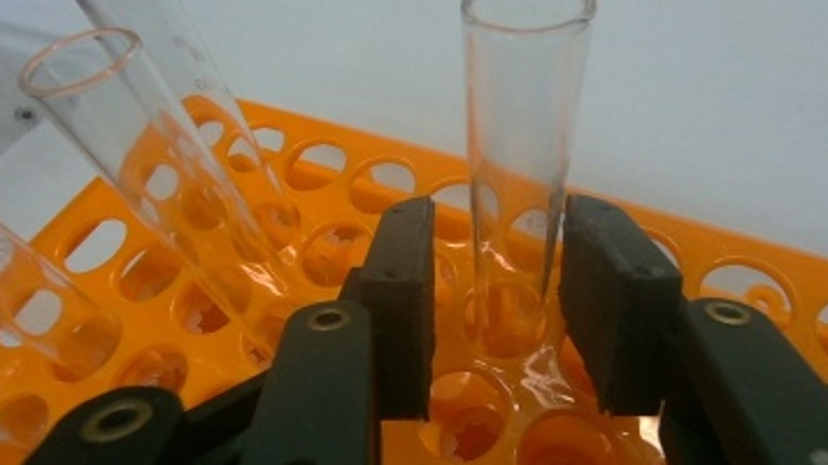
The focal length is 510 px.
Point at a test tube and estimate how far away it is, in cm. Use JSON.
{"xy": [94, 82], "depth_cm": 6.1}
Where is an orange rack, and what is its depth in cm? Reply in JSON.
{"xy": [515, 456], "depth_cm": 9.6}
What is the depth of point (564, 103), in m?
0.073
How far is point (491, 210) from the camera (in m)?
0.084
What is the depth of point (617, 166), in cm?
18.9
